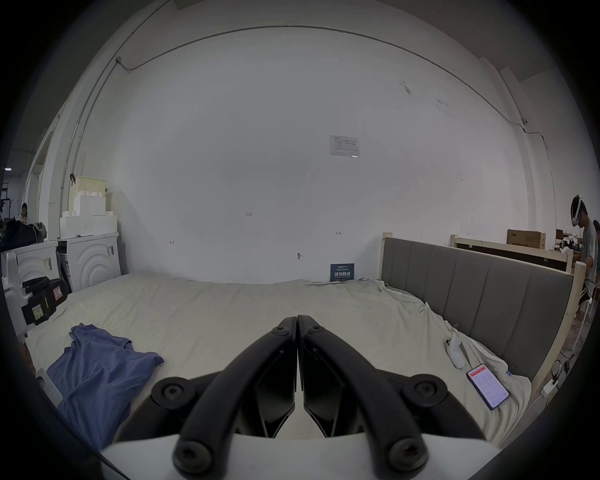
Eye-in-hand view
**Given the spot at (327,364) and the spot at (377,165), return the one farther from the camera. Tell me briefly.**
the spot at (377,165)

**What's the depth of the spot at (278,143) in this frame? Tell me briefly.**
It's 112.2 cm away.

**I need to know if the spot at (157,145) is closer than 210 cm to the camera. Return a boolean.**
True

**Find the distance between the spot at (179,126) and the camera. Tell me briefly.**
It's 103.6 cm away.

